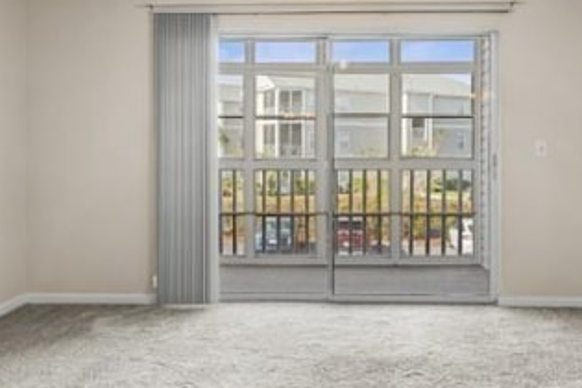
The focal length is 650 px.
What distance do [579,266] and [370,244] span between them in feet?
5.94

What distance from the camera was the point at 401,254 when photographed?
5895mm

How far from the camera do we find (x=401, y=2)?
4.74 m

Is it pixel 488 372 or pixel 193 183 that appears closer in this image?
pixel 488 372

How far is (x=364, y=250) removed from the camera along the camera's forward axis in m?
5.93

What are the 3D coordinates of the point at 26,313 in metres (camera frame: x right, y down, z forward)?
(-1.90, 0.86, 4.82)

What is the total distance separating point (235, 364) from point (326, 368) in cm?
50

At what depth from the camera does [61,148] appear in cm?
507

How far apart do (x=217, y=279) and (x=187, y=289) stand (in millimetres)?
232

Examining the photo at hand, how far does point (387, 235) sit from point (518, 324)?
1.75m

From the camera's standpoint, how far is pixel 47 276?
16.8 ft

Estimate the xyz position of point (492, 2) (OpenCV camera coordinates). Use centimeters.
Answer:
(151, -143, 473)

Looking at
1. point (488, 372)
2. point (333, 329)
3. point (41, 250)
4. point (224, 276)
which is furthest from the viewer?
point (224, 276)

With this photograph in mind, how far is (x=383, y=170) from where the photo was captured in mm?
5860

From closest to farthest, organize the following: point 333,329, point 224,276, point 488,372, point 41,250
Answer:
point 488,372 < point 333,329 < point 41,250 < point 224,276

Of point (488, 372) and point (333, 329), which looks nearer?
point (488, 372)

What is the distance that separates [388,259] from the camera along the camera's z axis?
591 centimetres

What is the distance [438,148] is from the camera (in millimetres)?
5744

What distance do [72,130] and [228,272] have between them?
6.56ft

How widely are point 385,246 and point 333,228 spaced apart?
0.71 m

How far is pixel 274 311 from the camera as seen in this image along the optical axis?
4807 millimetres

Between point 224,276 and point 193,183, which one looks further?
point 224,276

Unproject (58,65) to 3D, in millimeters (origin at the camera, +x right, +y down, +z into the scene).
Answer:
(-1782, -992, 5040)
